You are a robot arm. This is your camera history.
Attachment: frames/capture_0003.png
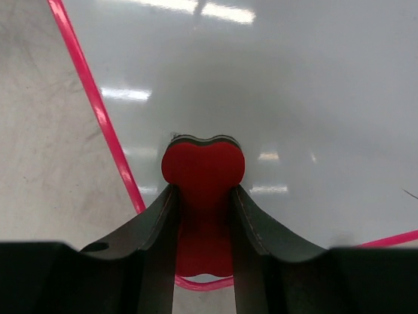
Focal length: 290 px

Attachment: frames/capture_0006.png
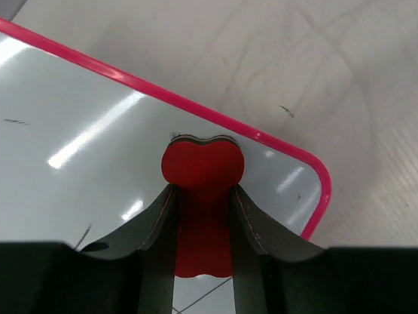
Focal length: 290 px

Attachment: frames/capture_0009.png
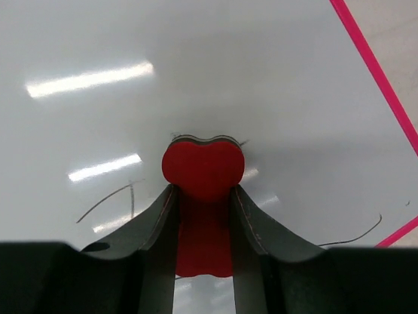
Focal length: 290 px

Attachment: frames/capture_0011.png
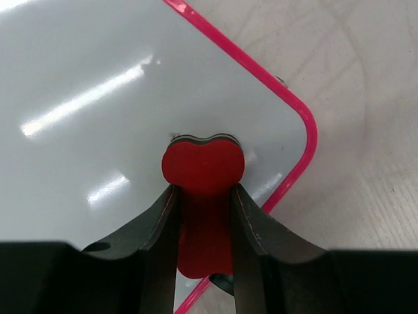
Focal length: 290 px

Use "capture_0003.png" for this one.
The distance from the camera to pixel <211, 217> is 14.7 centimetres.
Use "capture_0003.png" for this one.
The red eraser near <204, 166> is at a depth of 14.2 centimetres.
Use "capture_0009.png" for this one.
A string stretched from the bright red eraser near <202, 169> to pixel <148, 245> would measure 6.7 centimetres.
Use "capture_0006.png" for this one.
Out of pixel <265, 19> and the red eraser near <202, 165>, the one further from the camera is pixel <265, 19>.
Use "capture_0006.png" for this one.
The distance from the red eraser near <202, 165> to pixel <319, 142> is 9.7 centimetres.
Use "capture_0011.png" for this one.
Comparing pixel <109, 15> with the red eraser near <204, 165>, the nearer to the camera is the red eraser near <204, 165>.
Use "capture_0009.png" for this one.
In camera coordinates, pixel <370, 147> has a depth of 21.3 centimetres.
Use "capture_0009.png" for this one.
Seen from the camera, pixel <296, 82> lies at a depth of 19.7 centimetres.
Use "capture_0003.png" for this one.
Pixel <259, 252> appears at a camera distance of 6.8 centimetres.
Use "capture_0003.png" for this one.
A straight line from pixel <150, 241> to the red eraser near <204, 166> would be 6.8 centimetres long.
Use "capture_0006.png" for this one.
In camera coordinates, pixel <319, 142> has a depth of 19.9 centimetres.
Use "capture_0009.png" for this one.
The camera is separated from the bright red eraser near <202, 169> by 13.9 centimetres.
